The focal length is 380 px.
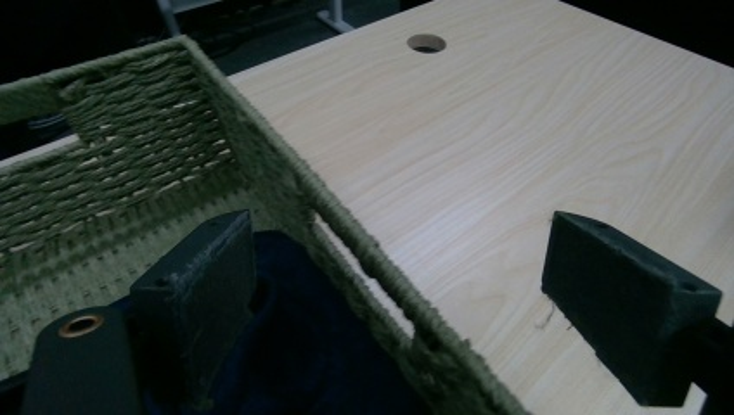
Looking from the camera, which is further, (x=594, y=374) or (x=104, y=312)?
(x=594, y=374)

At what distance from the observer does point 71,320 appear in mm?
60

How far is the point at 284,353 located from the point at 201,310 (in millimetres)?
147

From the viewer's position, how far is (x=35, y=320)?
0.24 metres

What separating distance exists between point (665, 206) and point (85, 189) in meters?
0.45

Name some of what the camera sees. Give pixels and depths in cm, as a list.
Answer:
- dark navy cloth [321, 344]: 20.3 cm

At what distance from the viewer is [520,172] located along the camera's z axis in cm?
33.5

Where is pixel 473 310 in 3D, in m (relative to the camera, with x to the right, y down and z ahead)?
(0.073, 0.070, 0.253)

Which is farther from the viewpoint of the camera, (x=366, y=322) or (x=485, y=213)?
(x=485, y=213)

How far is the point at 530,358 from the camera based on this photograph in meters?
0.23

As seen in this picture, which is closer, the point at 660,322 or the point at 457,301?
the point at 660,322

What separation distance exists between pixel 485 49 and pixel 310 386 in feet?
1.44

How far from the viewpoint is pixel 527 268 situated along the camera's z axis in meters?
0.27

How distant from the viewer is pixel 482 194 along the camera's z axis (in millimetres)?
317

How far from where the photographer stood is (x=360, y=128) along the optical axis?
368 millimetres

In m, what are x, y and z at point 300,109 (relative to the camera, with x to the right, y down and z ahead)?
(-0.067, -0.100, 0.388)

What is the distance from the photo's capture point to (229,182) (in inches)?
12.15

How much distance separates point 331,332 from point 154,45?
0.21 m
